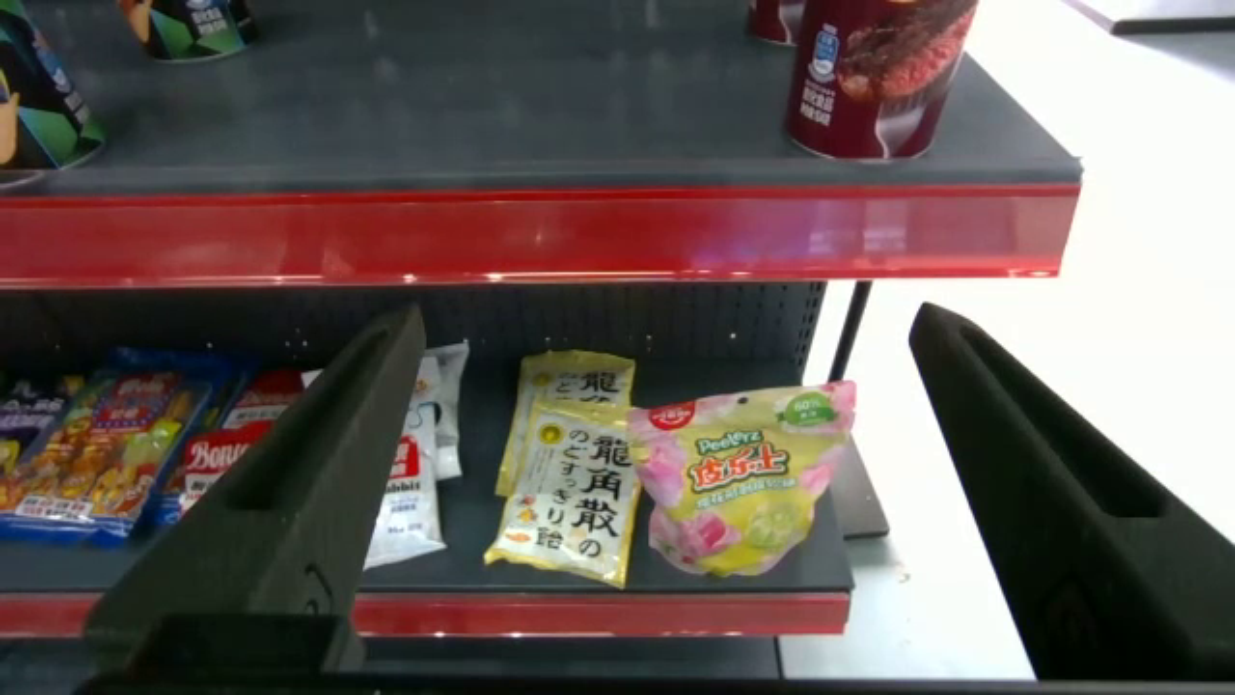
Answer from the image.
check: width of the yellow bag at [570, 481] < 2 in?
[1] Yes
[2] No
2
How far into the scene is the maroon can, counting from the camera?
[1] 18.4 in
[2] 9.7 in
2
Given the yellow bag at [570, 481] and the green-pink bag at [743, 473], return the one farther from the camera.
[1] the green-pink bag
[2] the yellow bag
2
